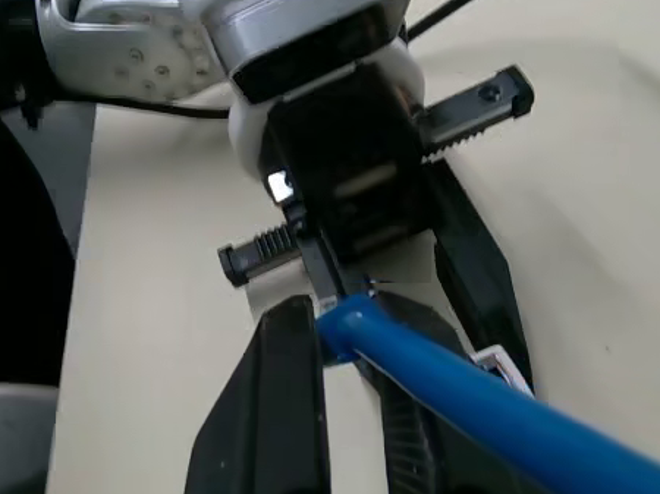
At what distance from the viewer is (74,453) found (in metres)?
0.204

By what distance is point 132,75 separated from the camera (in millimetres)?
244

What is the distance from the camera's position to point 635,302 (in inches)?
7.50

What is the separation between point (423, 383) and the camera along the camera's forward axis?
6.6cm

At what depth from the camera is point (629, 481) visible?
49 millimetres

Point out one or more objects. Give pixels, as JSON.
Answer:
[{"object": "blue cable", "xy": [527, 437]}]

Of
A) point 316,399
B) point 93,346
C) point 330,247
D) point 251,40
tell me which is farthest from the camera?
point 93,346

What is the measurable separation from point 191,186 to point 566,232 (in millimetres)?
162

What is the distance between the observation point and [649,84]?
24.8cm

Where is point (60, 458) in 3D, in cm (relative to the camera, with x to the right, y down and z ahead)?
(-9.9, 7.8, 20.5)

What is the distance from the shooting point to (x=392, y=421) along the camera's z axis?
76 mm

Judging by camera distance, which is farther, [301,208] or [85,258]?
[85,258]

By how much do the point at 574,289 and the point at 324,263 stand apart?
89 millimetres

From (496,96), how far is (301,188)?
0.062 meters

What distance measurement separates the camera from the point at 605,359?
18.1cm

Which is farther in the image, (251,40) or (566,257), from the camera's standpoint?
(566,257)

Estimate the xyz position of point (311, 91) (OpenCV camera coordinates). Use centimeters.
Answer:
(-0.5, -4.1, 15.3)

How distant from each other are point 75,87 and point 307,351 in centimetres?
22.2
